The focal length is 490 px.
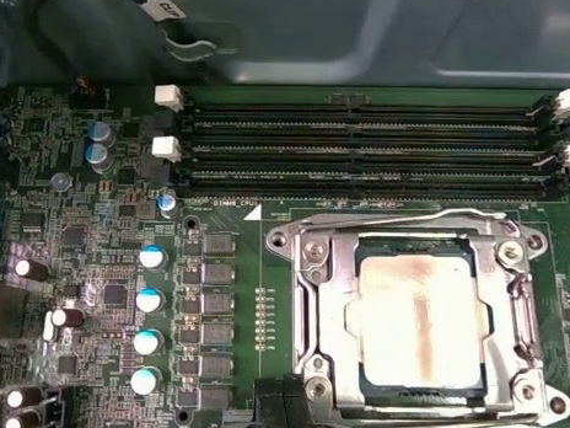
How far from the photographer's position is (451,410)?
0.165 meters

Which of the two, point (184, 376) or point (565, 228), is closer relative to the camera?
point (184, 376)

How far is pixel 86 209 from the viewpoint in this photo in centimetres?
17.6

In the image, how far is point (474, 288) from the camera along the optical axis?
173mm

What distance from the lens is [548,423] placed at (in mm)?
168

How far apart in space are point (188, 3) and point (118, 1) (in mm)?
22

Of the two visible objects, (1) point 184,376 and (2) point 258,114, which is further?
(2) point 258,114

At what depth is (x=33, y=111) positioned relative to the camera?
0.184 meters

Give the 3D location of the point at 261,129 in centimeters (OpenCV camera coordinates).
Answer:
(-0.9, -3.2, 18.5)

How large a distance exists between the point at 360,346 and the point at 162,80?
124 millimetres

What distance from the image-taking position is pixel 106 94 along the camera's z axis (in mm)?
188

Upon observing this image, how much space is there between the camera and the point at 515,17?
0.160m

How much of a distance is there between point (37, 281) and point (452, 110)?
16.8 cm

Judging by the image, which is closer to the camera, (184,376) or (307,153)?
(184,376)

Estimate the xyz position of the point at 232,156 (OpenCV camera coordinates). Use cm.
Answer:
(-2.0, -2.1, 18.1)

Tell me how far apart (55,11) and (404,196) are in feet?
0.439

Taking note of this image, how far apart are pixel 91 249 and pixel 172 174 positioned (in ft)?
0.138

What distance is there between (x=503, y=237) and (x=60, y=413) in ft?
0.534

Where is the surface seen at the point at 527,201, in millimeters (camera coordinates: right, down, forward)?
(91, -5, 189)

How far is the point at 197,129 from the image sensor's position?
0.594 ft

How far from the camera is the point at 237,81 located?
7.63 inches
